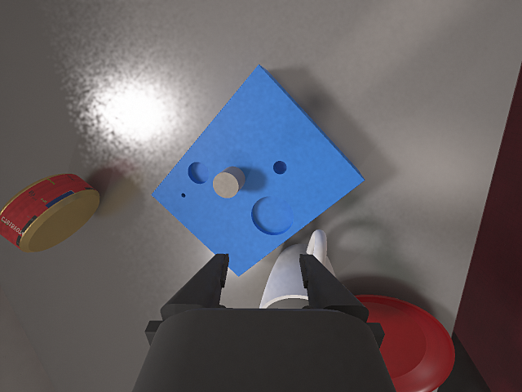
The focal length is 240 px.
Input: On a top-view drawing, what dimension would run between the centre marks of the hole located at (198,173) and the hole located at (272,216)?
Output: about 8 cm
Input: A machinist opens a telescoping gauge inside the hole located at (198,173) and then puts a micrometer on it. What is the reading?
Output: about 2 cm
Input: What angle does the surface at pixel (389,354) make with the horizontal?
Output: about 0 deg
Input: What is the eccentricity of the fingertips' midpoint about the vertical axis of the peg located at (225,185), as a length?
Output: about 5 cm
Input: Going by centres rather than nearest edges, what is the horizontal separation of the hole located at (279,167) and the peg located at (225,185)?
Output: about 4 cm
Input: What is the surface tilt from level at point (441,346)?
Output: about 33 deg
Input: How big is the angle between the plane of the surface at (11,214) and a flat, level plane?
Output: about 21 deg
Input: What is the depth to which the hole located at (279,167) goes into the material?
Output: about 1 cm
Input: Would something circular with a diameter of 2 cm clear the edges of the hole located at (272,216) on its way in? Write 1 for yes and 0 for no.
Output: 1
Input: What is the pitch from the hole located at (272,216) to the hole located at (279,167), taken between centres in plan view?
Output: about 5 cm
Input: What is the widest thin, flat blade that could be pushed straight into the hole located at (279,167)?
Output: about 1 cm
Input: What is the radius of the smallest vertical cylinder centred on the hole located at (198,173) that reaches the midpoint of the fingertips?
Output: about 8 cm
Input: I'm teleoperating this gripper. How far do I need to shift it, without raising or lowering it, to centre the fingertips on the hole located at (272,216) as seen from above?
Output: about 1 cm
